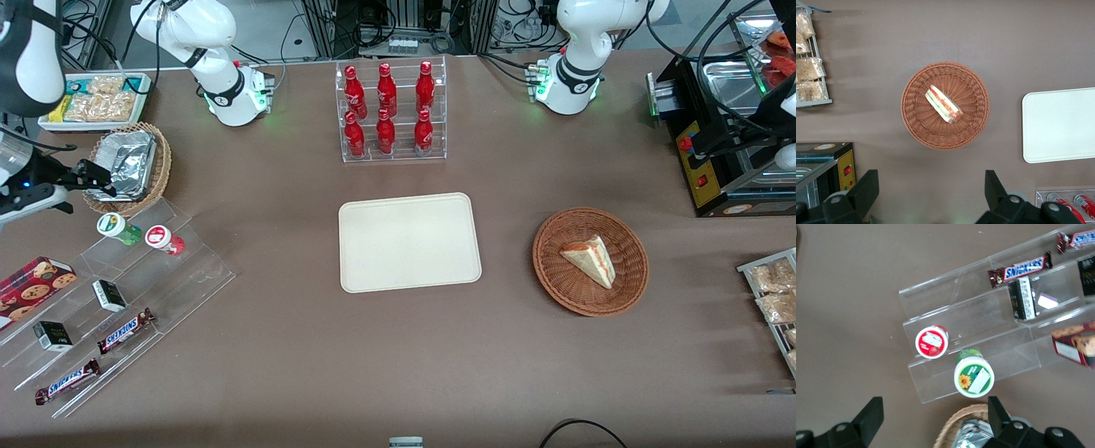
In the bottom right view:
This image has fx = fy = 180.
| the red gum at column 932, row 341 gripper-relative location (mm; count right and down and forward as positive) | (-17, -25, 153) |
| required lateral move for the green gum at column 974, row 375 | right |
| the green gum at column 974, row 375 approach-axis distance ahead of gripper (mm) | 88 |
